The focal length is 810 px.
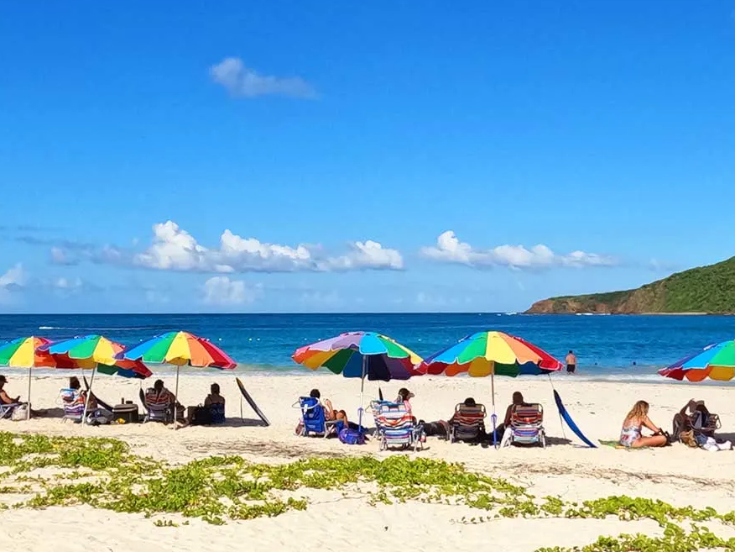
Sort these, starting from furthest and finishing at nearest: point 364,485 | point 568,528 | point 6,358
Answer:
point 6,358 → point 364,485 → point 568,528

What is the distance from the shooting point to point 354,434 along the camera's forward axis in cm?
1505

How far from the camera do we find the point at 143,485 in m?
10.8

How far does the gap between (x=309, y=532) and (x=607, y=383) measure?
2418 centimetres

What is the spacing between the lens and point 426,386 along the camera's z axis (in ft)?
95.0

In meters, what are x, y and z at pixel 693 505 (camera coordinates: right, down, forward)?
(4.13, 2.90, 10.25)

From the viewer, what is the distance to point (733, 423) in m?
18.9

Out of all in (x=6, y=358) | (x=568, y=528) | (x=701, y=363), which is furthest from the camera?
(x=6, y=358)

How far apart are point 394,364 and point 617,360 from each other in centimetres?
3311

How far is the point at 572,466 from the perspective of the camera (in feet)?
42.4

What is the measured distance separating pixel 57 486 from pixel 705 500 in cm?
843

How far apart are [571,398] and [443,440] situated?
993 cm

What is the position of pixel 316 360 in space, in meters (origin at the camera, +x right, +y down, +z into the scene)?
(-1.02, 1.70, 16.23)

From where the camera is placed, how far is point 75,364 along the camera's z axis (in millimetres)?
17882

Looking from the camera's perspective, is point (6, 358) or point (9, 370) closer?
point (6, 358)

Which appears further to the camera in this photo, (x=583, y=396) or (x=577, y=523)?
(x=583, y=396)

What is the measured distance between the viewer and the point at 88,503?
32.2ft

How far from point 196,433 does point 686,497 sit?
30.7 ft

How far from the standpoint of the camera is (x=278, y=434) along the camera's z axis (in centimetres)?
1609

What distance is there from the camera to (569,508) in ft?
32.5

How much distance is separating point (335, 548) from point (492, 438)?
24.6ft

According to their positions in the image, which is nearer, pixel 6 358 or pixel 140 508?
pixel 140 508

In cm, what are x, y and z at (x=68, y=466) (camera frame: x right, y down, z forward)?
(-440, 280, 1198)
